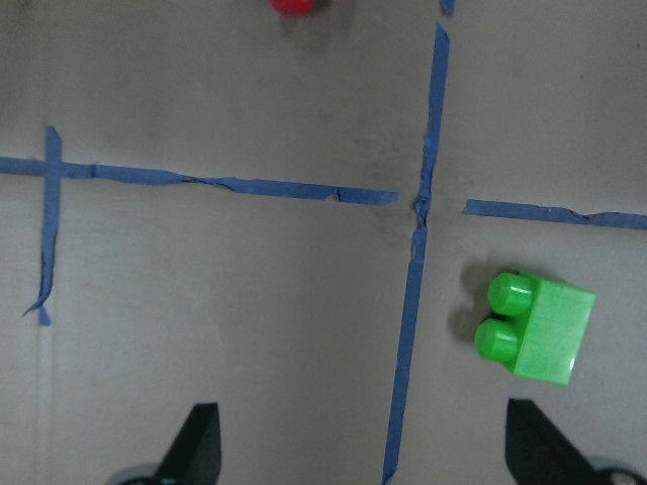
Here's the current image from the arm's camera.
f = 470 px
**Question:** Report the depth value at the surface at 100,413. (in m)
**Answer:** 0.320 meters

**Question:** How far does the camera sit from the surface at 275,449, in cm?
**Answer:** 33.0 centimeters

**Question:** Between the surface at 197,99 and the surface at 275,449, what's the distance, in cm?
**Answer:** 24.2 centimeters

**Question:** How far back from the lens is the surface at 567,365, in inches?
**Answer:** 11.7 inches

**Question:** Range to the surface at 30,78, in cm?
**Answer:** 28.9 centimeters

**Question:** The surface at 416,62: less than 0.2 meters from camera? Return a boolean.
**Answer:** False

